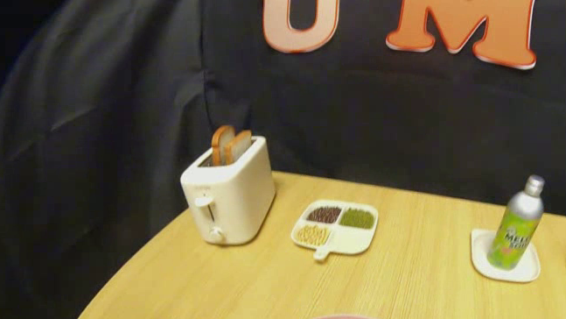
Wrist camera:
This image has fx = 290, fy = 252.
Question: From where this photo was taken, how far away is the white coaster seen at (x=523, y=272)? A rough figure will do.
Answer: The white coaster seen at (x=523, y=272) sits about 33 centimeters away.

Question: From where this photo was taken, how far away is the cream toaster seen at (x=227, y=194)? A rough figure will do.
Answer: The cream toaster seen at (x=227, y=194) sits about 51 centimeters away.

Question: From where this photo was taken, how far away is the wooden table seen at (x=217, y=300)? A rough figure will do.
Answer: The wooden table seen at (x=217, y=300) sits about 43 centimeters away.

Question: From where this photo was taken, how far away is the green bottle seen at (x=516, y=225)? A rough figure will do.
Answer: The green bottle seen at (x=516, y=225) sits about 32 centimeters away.

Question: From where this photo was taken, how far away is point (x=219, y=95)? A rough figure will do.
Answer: Point (x=219, y=95) sits about 101 centimeters away.

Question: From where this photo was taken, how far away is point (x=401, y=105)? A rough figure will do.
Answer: Point (x=401, y=105) sits about 68 centimeters away.

